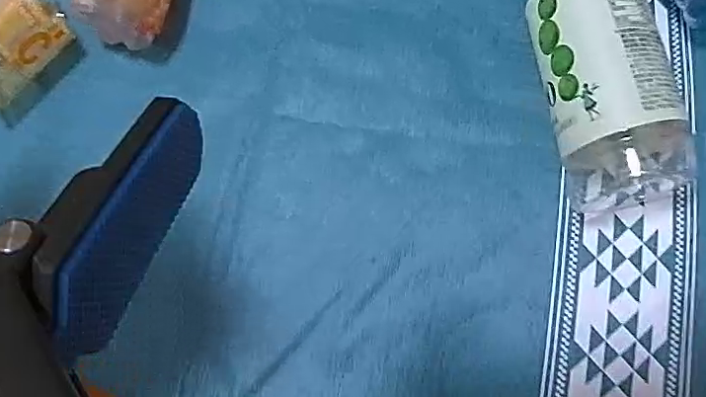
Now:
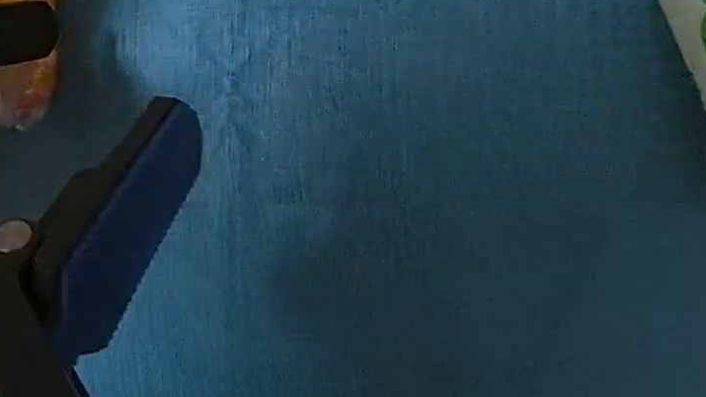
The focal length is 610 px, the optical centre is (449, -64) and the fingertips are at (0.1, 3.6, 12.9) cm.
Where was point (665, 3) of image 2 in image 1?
[529, 26]
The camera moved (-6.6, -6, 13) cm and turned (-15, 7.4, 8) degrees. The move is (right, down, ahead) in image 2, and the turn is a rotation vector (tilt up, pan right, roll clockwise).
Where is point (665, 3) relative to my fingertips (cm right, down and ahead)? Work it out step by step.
In image 1: (529, 26)
Lens distortion: small
With the camera's turn undone = (529, 26) rotated by (15, -7.4, -8) degrees = (450, -141)
Disparity in x = 450 − 665 = -215 px
Pixels from centre = 450 − 449 = 1 px
Depth = (focal length × move right − pixels from centre × move ahead) ÷ disparity = (610 × (-6.6) − 1 × 13) ÷ (-215) = (-4026 − 13) ÷ (-215) = -4039 ÷ (-215) = 18.8 cm
Right of the camera ≈ 7.0 cm
Down from the camera ≈ 2.2 cm
Offset = (right, down, depth) − fingertips = (7.0, 2.2, 18.8) − (0.1, 3.6, 12.9) = (6.9, -1.4, 5.9) cm
Would closing now pinch that exact spot? no
